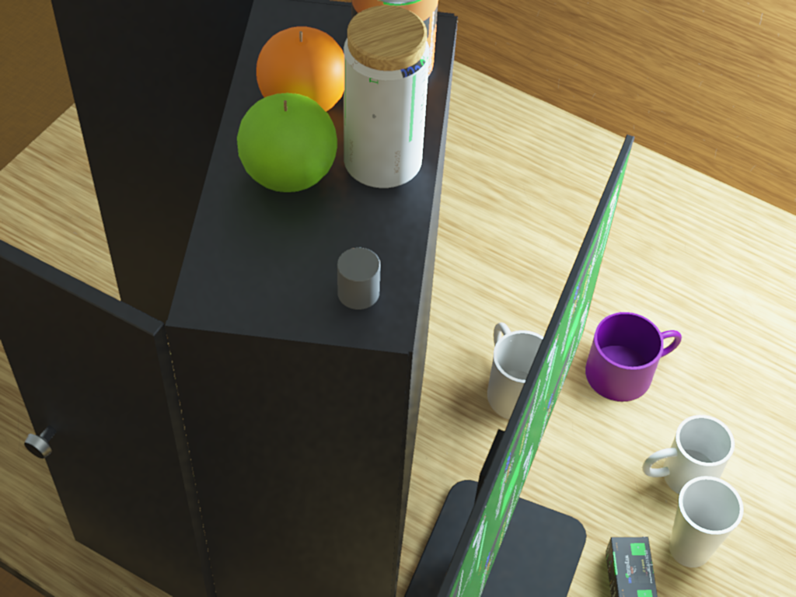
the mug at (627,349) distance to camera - 1.7 m
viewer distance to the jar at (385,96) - 1.0 m
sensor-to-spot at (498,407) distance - 1.6 m
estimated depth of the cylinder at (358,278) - 1.0 m
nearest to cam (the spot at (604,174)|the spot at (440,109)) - the spot at (440,109)
